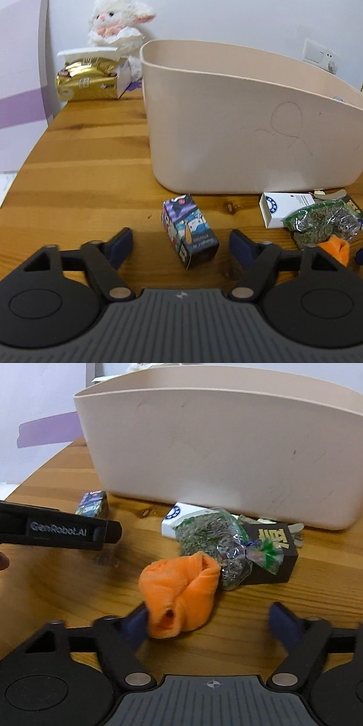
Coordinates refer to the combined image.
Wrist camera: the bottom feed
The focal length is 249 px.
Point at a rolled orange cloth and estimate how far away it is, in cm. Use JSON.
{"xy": [178, 592], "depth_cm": 14.0}
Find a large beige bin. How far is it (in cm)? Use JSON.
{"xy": [231, 456], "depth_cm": 17.6}
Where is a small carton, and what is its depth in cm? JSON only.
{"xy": [93, 503], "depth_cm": 21.1}
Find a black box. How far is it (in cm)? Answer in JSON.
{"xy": [277, 545], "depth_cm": 16.7}
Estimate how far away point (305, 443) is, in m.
0.153
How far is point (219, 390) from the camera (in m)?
0.136
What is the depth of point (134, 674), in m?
0.059
